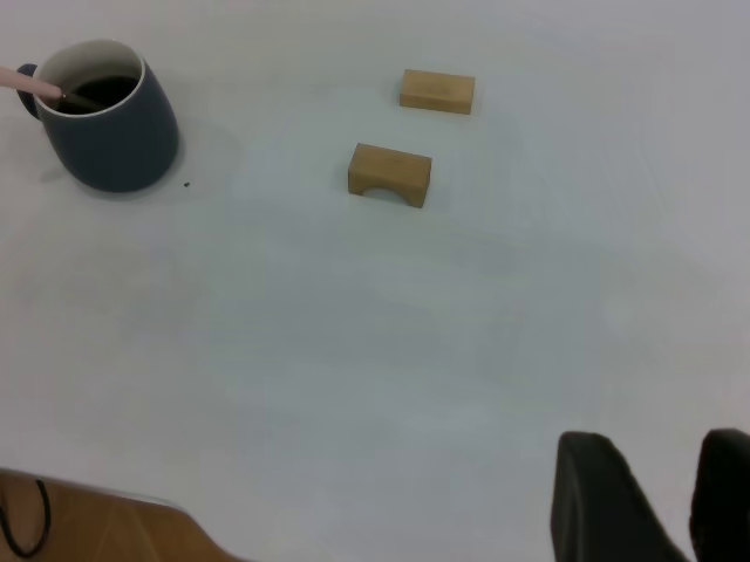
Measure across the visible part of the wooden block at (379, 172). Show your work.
Actual size ~ 6.0 cm
Opposite edges: (350, 166), (428, 183)
Apparent size = sqrt((428 - 350)**2 + (183 - 166)**2) = 80 px
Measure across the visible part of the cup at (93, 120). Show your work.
Actual size ~ 8.5 cm
Opposite edges: (53, 147), (156, 79)
Apparent size = sqrt((156 - 53)**2 + (147 - 79)**2) = 123 px
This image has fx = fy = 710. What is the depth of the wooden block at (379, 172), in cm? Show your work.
Distance from the camera = focal length * actual size / apparent size = 710 * 6.0 / 80 = 53.2 cm
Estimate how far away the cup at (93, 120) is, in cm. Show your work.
Distance from the camera = focal length * actual size / apparent size = 710 * 8.5 / 123 = 49.1 cm
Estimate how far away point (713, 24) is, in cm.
64.4
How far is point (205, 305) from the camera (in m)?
0.50
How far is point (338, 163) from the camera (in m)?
0.56
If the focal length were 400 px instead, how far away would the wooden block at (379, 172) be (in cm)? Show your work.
Distance from the camera = focal length * actual size / apparent size = 400 * 6.0 / 80 = 30.0 cm
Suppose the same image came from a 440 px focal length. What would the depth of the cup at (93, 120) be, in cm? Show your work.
Distance from the camera = focal length * actual size / apparent size = 440 * 8.5 / 123 = 30.4 cm
